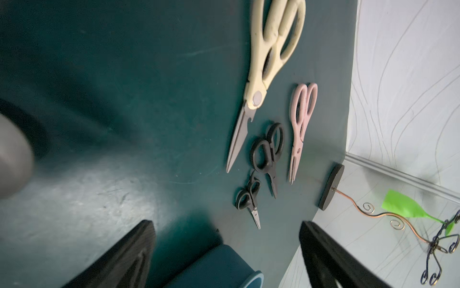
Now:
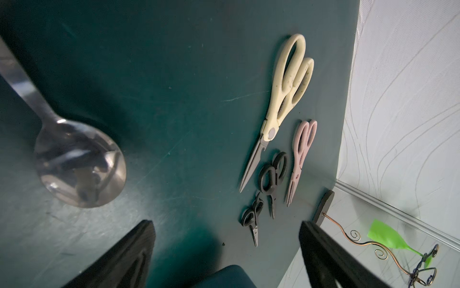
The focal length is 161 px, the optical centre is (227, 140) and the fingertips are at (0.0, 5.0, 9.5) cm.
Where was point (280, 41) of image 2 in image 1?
out of view
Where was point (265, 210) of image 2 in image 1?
[263, 189]
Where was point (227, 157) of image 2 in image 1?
[201, 131]
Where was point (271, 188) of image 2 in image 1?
[267, 166]
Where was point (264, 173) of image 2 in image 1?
[255, 148]
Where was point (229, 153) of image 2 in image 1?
[204, 126]
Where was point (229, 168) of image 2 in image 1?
[209, 144]
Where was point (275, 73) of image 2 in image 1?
[252, 15]
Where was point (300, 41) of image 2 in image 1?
out of view
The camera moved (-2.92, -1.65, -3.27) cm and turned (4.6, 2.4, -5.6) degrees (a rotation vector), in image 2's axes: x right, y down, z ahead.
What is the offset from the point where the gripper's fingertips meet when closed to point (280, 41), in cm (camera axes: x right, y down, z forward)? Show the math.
In image 1: out of view, so can't triangulate
Depth ≈ 17.5 cm
Right of the camera ≈ 5.7 cm
Down from the camera ≈ -10.0 cm
Offset = (right, down, depth) - fingertips = (5.7, -10.0, 17.5) - (0.0, 5.0, 9.5) = (5.7, -15.0, 8.0) cm
Is that point where the fingertips would close? no
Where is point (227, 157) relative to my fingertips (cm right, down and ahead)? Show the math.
In image 1: (201, 131)
Lens distortion: small
With the camera's turn undone = (201, 131) rotated by (-4.6, -2.4, 5.6) degrees = (194, 141)
Shift in x = 194 - 227 = -33 px
Pixels from centre = 194 - 227 = -33 px
Depth = (focal length * move right - pixels from centre * move ahead) / shift = (161 * (-2.92) - (-33) * (-3.27)) / (-33) = (-470.12 - 107.91) / (-33) = -578.03 / (-33) = 17.5 cm
Right of the camera ≈ -0.1 cm
Down from the camera ≈ 1.7 cm
Offset = (right, down, depth) - fingertips = (-0.1, 1.7, 17.5) - (0.0, 5.0, 9.5) = (-0.1, -3.3, 8.0) cm
Is that point where the fingertips would close? no
